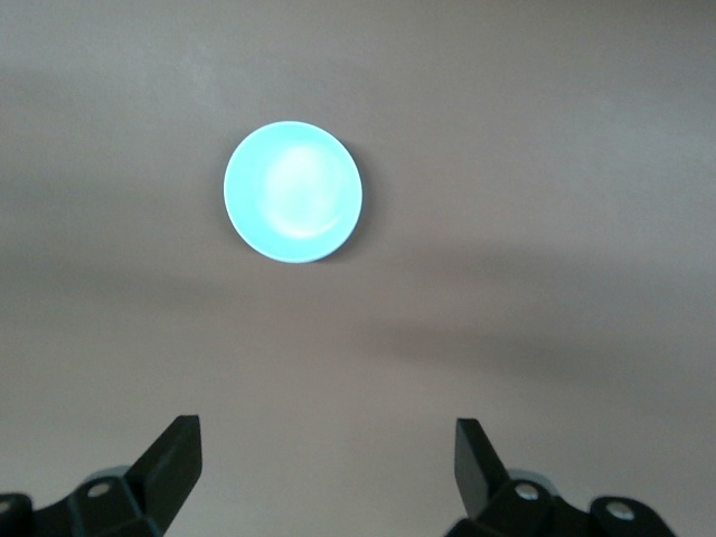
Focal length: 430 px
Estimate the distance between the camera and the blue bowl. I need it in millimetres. 405
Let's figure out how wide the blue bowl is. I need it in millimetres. 121
